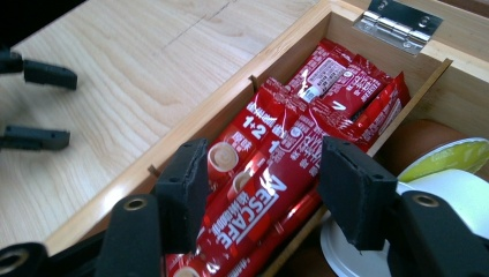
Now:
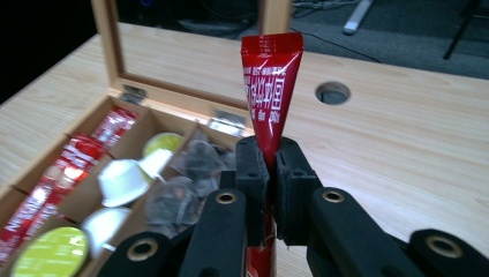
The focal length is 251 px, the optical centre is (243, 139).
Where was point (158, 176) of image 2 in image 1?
out of view
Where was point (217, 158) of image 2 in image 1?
out of view
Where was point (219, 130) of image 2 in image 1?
out of view
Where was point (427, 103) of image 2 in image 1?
out of view
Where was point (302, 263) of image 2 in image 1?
out of view
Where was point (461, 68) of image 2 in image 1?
out of view
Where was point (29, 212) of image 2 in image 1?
hidden
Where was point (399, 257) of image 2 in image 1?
on the gripper
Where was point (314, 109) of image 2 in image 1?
out of view
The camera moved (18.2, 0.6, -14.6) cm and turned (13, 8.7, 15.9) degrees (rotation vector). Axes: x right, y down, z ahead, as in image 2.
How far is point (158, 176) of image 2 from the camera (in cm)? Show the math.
Same point in image 1: out of view, so can't triangulate
Depth by eye ≈ 23.0 cm
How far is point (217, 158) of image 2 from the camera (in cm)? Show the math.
Same point in image 1: out of view, so can't triangulate
Depth by eye ≈ 25.0 cm
